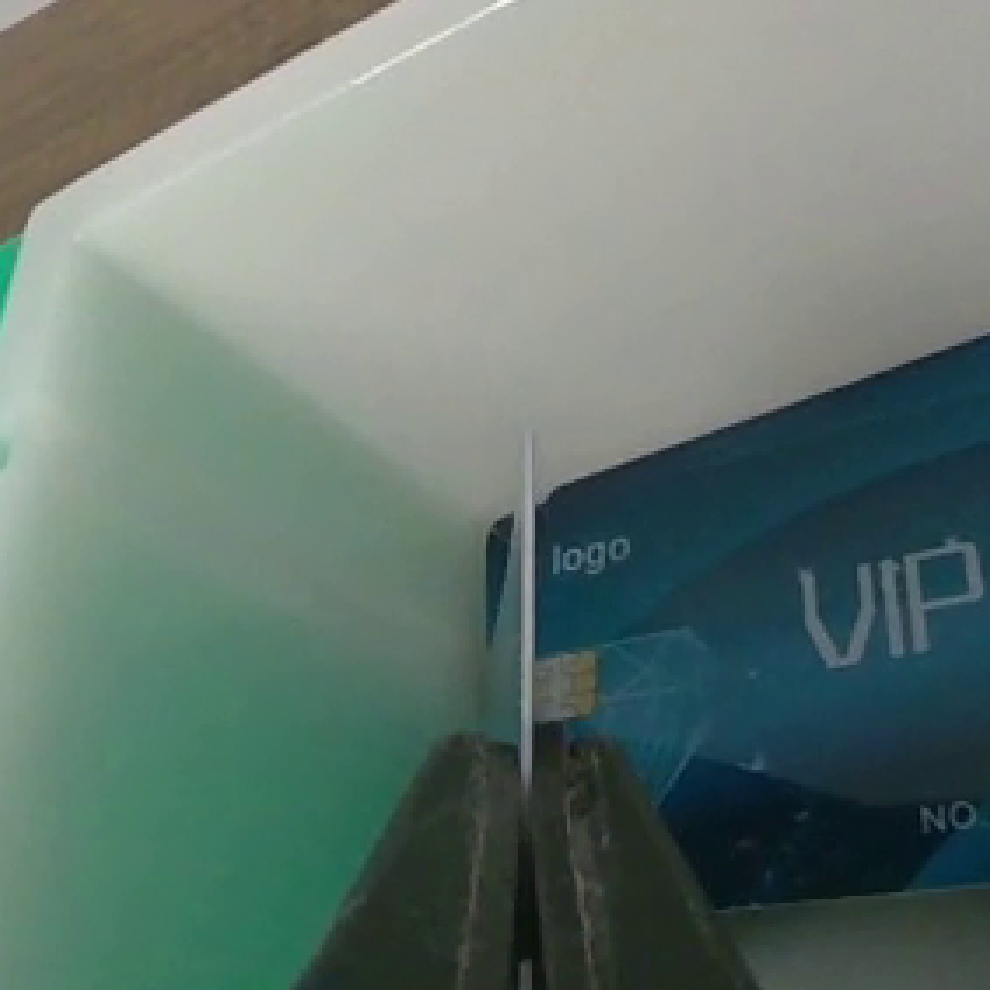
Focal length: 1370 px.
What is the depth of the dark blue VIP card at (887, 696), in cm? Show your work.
Actual size ≈ 5.0 cm
Edges: (826, 427), (931, 888)
Apparent size = sqrt((931 - 826)^2 + (888 - 427)^2) = 473 px
Distance = focal length * actual size / apparent size = 1370 * 5.0 / 473 = 14.5 cm
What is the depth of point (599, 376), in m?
0.16
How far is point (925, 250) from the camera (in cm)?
14.5
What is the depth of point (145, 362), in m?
0.15
